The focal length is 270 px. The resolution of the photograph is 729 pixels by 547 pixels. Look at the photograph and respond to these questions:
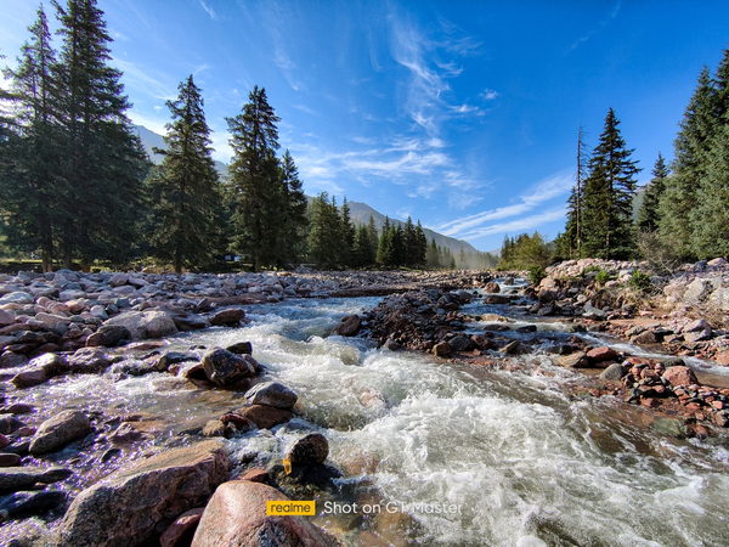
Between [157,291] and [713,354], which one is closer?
[713,354]

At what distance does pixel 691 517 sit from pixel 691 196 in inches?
1071

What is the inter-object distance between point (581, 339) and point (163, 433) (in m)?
10.4

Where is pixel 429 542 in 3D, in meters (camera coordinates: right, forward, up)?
(0.56, 2.34, -2.31)

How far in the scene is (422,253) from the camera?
66.2 meters

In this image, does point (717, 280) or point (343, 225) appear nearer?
point (717, 280)

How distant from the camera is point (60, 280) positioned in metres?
10.8

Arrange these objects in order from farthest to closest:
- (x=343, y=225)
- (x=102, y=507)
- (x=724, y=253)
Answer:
(x=343, y=225)
(x=724, y=253)
(x=102, y=507)

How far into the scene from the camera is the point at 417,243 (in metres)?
65.3

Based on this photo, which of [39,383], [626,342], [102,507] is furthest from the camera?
[626,342]

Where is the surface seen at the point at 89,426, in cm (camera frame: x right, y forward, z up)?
(-354, 351, -196)

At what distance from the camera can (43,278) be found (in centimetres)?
1134

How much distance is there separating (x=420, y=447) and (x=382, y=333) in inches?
215

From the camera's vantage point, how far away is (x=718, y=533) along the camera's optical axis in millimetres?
2482

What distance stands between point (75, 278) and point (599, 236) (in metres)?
34.7

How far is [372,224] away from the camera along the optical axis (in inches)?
2953

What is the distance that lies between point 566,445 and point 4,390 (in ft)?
28.3

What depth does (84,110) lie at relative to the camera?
17.6 metres

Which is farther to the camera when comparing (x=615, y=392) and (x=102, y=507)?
(x=615, y=392)

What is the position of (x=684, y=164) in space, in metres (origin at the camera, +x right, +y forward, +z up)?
(24.12, 20.52, 8.19)

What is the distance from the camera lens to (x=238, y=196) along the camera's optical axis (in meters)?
23.7

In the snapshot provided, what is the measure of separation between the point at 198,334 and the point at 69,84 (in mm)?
20978

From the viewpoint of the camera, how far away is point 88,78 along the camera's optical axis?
17.6 metres
